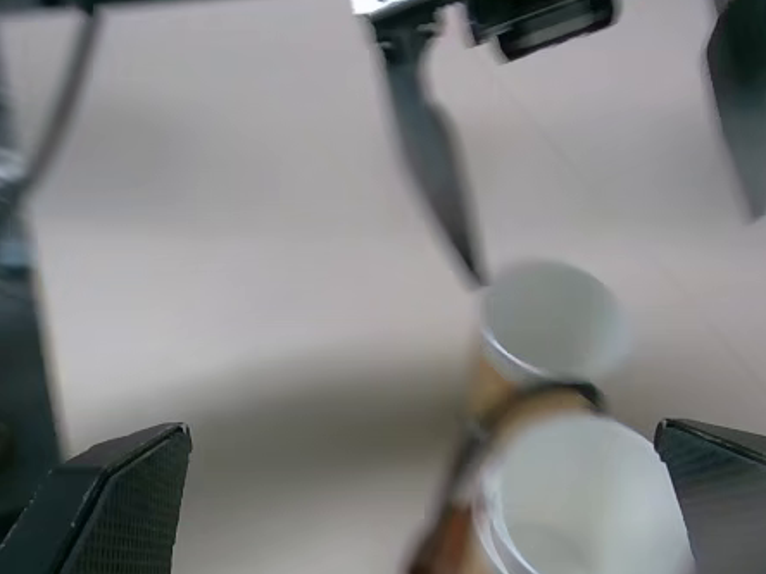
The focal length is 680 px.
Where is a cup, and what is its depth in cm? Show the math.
Location: (554, 324)
Opposite edges: (481, 345), (620, 306)
Size in the image = sqrt((620 - 481)**2 + (345 - 306)**2) = 144 px
Real size ~ 6.9 cm
Distance from the camera = focal length * real size / size in the image = 680 * 6.9 / 144 = 32.6 cm
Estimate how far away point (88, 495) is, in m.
0.072
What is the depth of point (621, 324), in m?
0.317
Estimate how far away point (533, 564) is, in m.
0.229
